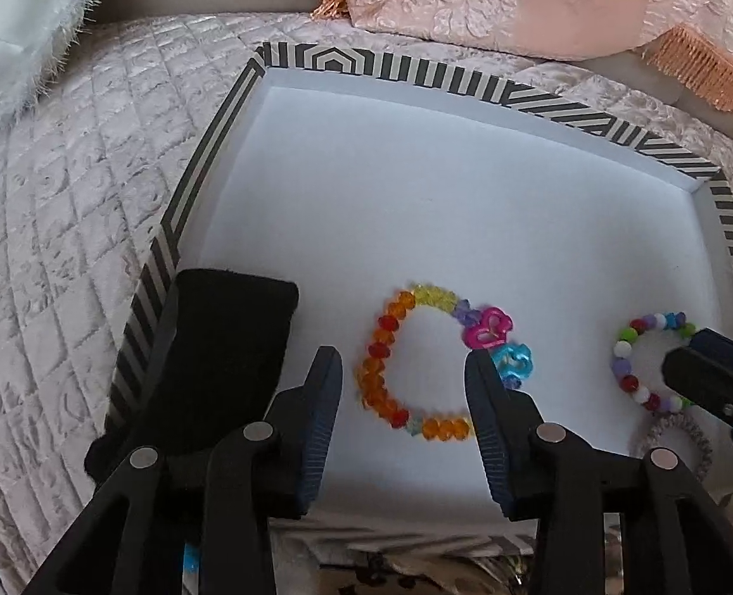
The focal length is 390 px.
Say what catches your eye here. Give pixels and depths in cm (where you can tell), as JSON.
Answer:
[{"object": "striped-rimmed tray", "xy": [204, 151], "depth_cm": 16.0}, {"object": "round multicoloured bead bracelet", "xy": [654, 360]}, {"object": "pale braided bracelet", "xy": [676, 442]}]

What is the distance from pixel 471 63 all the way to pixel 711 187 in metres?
0.209

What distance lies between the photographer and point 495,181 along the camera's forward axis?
0.652 feet

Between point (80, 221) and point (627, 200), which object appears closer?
point (80, 221)

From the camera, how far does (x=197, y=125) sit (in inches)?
8.26

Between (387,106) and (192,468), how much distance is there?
210 millimetres

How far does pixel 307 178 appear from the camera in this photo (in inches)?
7.56

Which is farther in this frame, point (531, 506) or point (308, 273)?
point (308, 273)

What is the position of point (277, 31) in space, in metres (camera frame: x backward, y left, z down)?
(-0.257, 0.077, -0.211)

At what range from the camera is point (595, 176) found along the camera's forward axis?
0.683 ft

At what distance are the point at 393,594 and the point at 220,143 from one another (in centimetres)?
20.4

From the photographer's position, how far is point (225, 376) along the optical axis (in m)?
0.124

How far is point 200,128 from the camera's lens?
209 millimetres

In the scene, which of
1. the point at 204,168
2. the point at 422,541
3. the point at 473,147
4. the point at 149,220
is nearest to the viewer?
the point at 422,541

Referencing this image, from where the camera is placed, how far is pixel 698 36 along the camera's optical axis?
0.578ft

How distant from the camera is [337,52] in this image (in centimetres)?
18.7

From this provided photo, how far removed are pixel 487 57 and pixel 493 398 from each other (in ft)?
0.913

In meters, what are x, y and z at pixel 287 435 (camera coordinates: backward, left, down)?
(-0.083, 0.018, 0.031)
